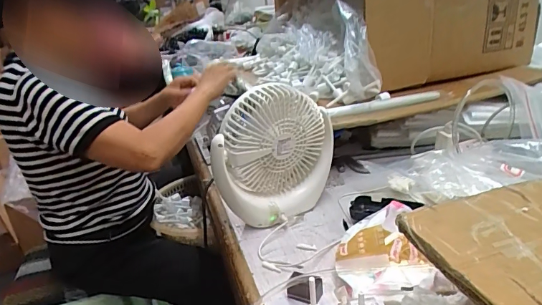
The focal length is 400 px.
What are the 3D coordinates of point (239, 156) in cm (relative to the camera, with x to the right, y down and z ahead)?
(-4.6, 0.6, 58.0)

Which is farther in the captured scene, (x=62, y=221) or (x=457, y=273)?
(x=62, y=221)

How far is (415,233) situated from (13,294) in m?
0.964

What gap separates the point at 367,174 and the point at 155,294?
22.68 inches

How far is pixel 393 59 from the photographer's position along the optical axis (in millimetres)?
821

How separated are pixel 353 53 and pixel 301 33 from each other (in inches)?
10.87

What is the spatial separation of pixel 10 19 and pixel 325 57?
774 mm

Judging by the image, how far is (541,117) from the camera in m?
0.735

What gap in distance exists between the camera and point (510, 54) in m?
0.933

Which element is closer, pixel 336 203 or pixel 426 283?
pixel 426 283

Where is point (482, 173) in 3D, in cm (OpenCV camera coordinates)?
(30.8, 3.1, 58.8)

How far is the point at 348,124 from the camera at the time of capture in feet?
2.355

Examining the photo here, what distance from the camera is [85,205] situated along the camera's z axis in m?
0.853

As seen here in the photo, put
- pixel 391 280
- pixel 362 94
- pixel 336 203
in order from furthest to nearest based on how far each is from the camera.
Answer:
pixel 362 94
pixel 336 203
pixel 391 280

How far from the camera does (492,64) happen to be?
925 millimetres

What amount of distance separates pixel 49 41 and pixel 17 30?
0.071 metres

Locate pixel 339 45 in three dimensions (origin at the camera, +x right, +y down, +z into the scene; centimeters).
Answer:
(15.5, -24.3, 91.5)

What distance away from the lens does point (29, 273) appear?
39.62 inches

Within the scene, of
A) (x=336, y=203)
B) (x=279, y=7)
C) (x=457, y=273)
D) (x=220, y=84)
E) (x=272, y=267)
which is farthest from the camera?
(x=279, y=7)

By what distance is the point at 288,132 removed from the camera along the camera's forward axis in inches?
23.73

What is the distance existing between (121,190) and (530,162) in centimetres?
77.9

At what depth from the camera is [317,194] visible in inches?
26.41

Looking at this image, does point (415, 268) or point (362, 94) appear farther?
point (362, 94)
